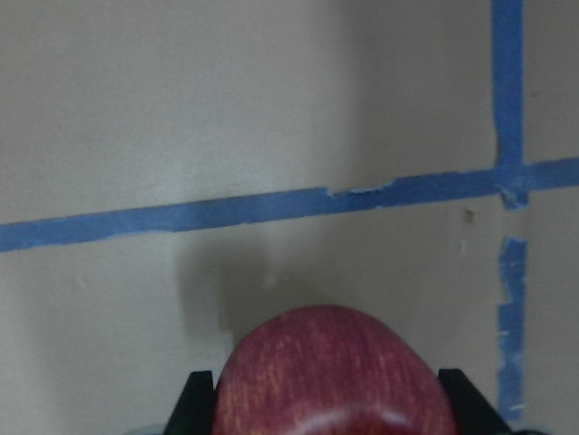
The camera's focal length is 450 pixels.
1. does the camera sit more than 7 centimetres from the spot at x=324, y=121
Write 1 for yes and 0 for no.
1
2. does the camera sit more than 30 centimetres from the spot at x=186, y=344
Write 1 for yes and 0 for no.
0
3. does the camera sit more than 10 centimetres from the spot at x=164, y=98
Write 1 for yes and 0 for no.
1
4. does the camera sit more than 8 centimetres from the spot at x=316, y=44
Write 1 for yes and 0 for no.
1
